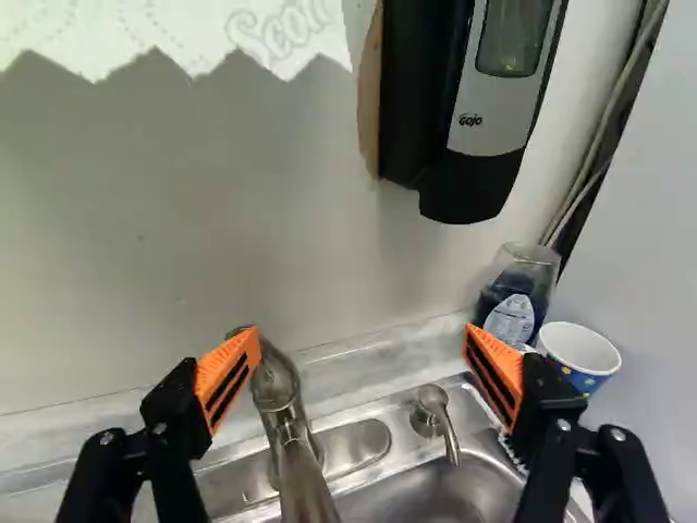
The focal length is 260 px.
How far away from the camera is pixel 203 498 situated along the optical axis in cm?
31.1

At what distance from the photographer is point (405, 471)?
34.6cm

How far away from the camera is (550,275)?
341 mm

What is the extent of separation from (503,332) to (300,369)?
0.308 meters

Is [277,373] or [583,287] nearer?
[277,373]

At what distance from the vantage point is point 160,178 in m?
0.230

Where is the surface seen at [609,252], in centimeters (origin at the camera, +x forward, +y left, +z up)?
(32.2, -31.5, 2.4)

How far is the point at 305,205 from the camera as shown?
0.285m

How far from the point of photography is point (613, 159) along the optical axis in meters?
0.301

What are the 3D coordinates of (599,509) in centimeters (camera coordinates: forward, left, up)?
(9.0, -8.8, -8.7)

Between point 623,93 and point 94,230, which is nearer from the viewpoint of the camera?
point 94,230

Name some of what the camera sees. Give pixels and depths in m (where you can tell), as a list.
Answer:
- wall dispenser (479, 109): 0.192 m
- faucet (285, 420): 0.259 m
- blue-and-white paper cup (579, 360): 0.320 m
- small pump (433, 414): 0.357 m
- clear bottle (515, 300)

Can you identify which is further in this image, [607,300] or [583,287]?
[583,287]

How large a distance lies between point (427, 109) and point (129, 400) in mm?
470

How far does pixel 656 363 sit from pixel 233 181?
50.4 cm

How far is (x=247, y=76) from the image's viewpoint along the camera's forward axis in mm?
214

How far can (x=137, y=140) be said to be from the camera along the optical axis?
21.1 centimetres

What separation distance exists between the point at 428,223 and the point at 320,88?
19.8cm
